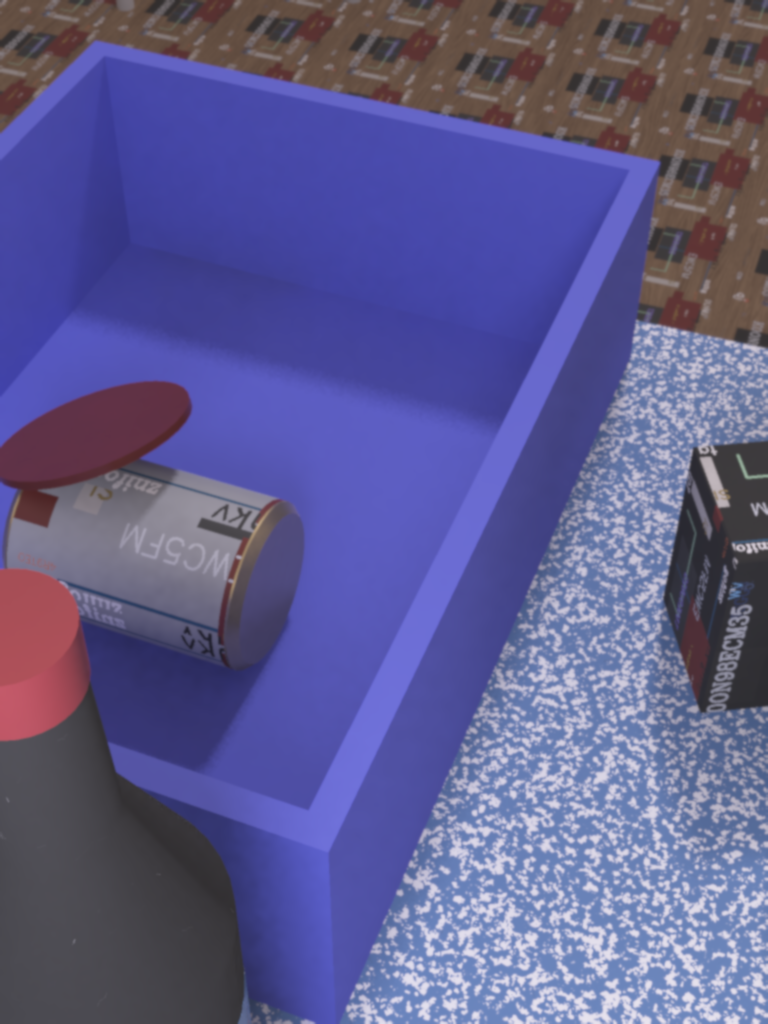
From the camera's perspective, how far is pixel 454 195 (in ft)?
2.56

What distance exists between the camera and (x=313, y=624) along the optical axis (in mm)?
692

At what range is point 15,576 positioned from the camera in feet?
1.03

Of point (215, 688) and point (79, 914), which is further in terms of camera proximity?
point (215, 688)

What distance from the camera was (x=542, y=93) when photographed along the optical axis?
2428 mm

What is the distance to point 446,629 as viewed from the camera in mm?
557

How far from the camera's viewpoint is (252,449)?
0.77 metres

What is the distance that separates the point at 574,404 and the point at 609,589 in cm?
8.7

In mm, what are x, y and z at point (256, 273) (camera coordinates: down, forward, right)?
(-132, 865, -70)

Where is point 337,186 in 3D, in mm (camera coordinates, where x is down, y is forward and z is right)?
(-167, 803, -24)

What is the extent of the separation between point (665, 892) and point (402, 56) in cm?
209.3

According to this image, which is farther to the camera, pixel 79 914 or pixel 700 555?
pixel 700 555

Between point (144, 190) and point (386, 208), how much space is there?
14.4 cm

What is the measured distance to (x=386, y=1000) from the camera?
572 mm

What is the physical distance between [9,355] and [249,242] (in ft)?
0.48

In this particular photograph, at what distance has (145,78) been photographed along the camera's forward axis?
2.629ft
